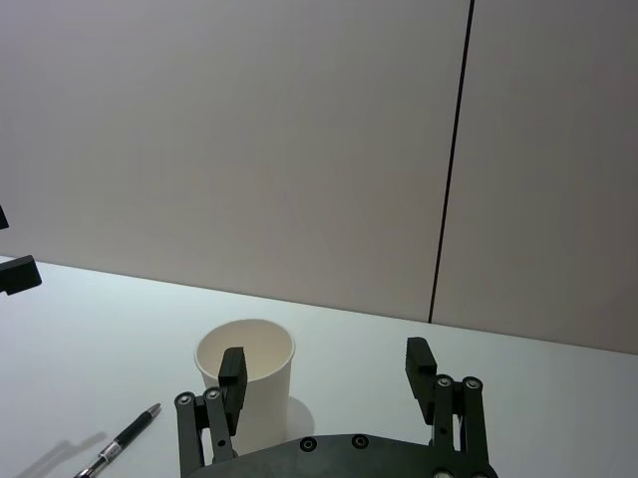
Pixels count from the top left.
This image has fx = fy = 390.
Taking depth into account, the spot at pixel column 278, row 45 and the spot at pixel column 591, row 371 are twenty-two inches apart.
Seen from the camera, the spot at pixel column 309, row 43 lies at a depth of nineteen inches.
The range from the camera to the spot at pixel column 308, row 312 is twenty-four inches.
The spot at pixel column 591, row 371 appears at a camera distance of nineteen inches.
The spot at pixel column 272, row 93 and the spot at pixel column 40, row 35 sit about fourteen inches from each other.
The distance between the lens and the spot at pixel column 278, row 45 is nineteen inches.
From the viewpoint of this photo, the spot at pixel column 40, row 35 is twenty-two inches away.
The spot at pixel column 405, row 220 appears at a camera distance of twenty-one inches.
